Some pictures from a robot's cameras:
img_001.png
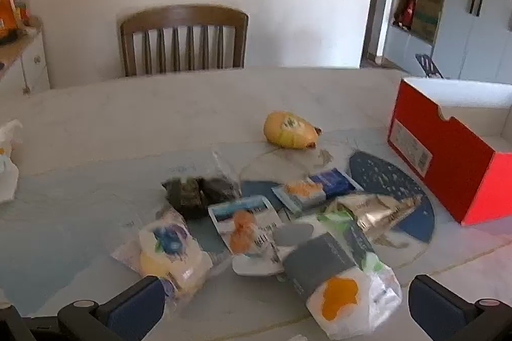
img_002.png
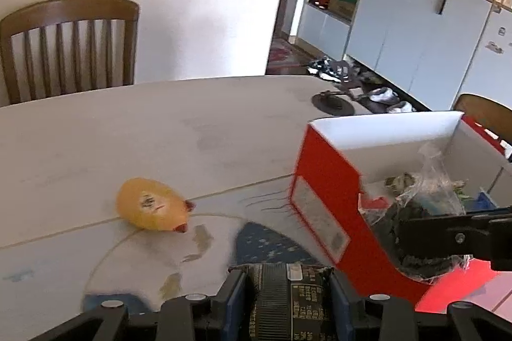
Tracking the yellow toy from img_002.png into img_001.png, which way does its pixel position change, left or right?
right

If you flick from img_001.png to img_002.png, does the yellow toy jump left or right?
left

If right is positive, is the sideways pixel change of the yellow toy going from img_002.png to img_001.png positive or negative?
positive

